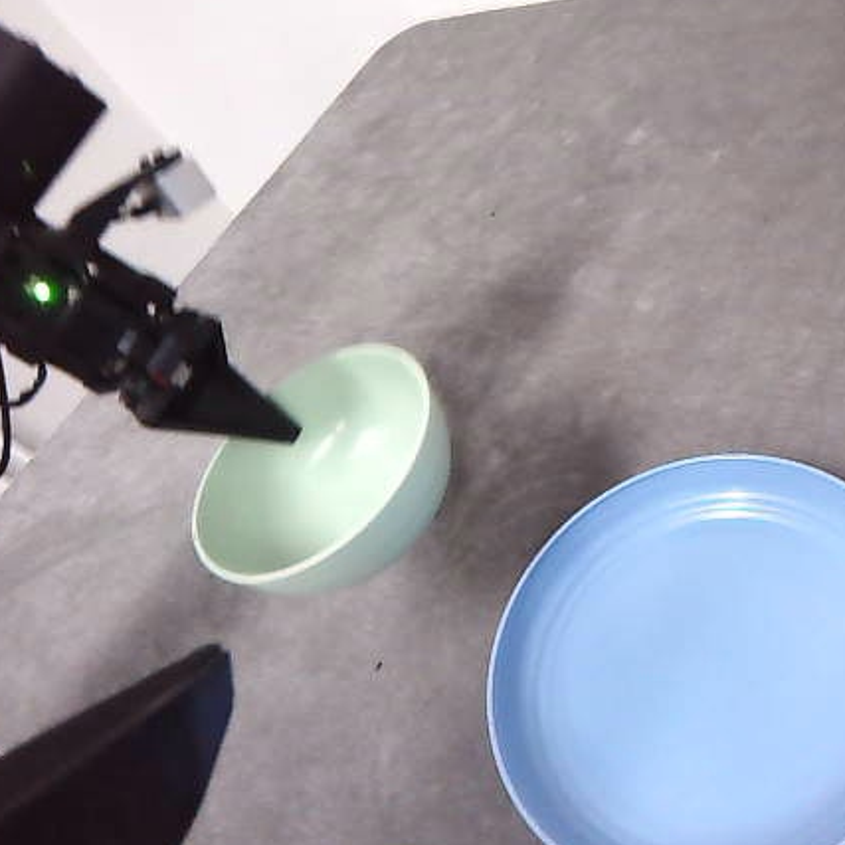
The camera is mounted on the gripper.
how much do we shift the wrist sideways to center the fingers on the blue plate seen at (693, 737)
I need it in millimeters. 57 to the right
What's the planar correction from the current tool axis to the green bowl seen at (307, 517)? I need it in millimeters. 136 to the left, then 134 down
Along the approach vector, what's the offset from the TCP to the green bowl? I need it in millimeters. 335
